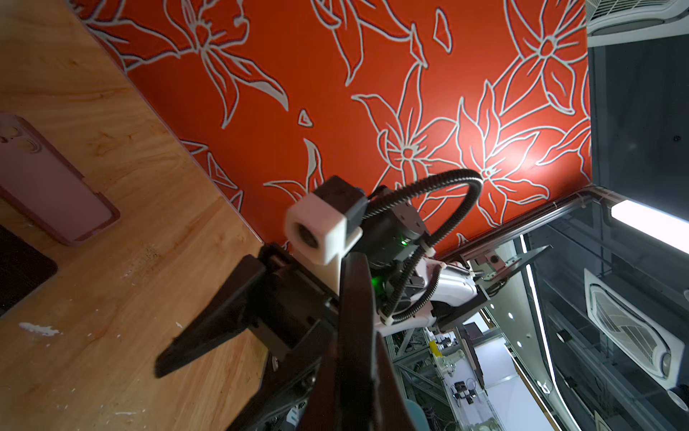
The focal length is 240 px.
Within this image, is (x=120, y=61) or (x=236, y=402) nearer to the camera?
(x=236, y=402)

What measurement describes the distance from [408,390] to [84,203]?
3.836 metres

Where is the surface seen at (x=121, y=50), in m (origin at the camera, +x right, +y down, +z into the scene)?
(-0.492, -0.313, 0.517)

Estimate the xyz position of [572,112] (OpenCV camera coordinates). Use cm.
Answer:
(59.7, -23.7, 64.6)

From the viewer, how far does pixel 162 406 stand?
29.3cm

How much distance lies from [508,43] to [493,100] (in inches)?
4.62

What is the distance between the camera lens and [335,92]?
584 mm

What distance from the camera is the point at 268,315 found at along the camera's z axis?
205 mm

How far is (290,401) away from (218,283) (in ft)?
1.174

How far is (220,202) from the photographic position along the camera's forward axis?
564mm

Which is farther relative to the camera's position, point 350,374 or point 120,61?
point 120,61

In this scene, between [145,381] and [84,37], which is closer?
[145,381]

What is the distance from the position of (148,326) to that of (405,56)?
0.663 meters

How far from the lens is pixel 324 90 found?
1.908 ft

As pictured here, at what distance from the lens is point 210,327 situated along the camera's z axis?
0.162 m

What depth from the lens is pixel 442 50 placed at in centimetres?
56.3

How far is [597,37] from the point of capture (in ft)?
5.269

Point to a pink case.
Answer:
[52, 182]
